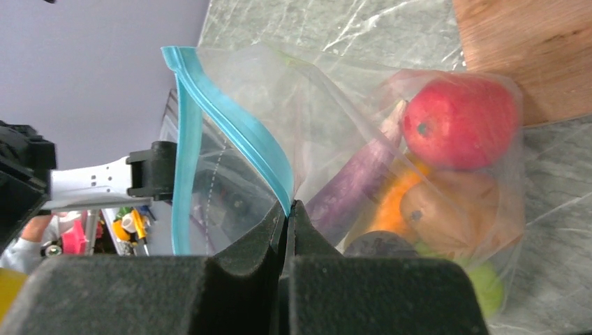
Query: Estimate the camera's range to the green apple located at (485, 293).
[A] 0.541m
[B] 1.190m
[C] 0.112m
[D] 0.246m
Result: [D] 0.246m
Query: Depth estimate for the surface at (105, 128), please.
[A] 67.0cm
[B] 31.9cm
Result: [A] 67.0cm
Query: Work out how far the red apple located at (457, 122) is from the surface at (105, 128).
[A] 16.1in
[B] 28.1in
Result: [B] 28.1in
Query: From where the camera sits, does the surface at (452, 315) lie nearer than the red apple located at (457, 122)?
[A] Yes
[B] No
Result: [A] Yes
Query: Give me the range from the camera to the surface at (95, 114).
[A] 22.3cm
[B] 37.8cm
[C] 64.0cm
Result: [C] 64.0cm
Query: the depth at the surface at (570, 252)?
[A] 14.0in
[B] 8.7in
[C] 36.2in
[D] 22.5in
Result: [B] 8.7in
